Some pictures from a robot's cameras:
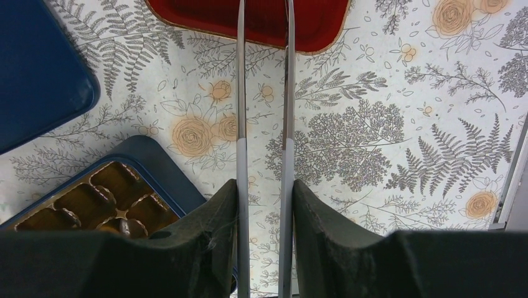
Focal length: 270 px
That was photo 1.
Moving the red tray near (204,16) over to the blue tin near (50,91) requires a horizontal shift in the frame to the left.
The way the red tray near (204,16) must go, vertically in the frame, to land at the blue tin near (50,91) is down.
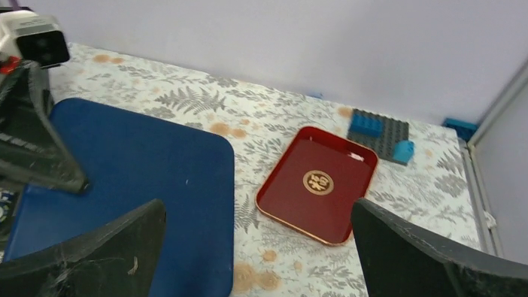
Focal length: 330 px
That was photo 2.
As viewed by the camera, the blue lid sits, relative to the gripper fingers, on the left.
